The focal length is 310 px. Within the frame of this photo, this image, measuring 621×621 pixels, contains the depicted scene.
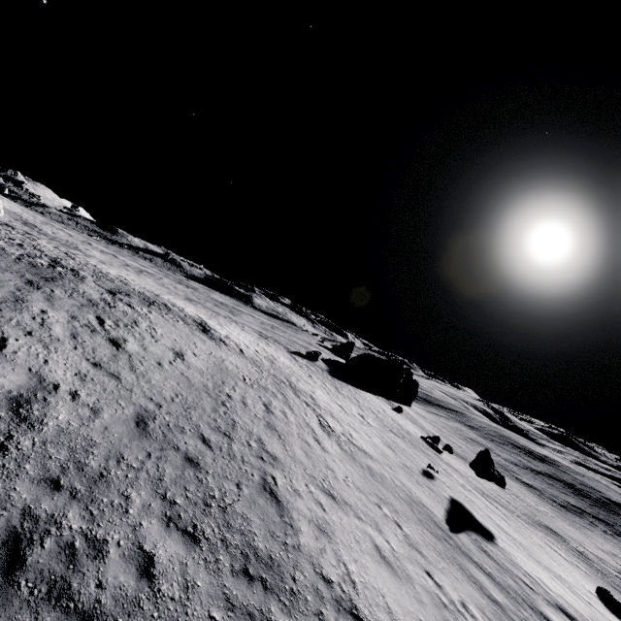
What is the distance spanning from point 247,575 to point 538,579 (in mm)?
19008

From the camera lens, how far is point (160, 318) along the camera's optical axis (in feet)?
62.5

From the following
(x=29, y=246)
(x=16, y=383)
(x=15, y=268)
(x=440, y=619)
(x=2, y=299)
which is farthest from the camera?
(x=29, y=246)

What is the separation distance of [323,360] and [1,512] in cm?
4661

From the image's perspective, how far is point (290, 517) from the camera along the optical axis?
8523 mm

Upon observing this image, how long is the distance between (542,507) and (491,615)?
46.3m

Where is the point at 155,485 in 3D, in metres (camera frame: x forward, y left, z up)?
(7.05, 3.51, -3.97)

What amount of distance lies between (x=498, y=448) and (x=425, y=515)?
72.1 metres

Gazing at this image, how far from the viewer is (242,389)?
50.3 ft

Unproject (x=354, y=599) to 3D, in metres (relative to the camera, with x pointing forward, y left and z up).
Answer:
(7.30, -1.04, -6.79)

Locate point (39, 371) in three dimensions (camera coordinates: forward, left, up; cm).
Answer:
(823, 719, -161)

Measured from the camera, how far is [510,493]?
42.2 metres

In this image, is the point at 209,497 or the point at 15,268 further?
the point at 15,268

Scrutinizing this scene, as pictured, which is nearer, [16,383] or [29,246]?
[16,383]

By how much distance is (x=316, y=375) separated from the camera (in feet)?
108

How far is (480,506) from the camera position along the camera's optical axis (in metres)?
24.5

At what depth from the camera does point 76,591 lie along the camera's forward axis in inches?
182

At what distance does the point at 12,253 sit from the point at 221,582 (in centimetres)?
1926

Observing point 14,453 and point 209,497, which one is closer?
point 14,453

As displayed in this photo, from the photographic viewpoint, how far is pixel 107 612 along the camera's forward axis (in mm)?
4586

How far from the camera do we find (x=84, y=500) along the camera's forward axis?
5898mm

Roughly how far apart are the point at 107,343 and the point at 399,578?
12.6 m

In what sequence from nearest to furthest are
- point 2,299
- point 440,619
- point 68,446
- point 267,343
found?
1. point 68,446
2. point 440,619
3. point 2,299
4. point 267,343
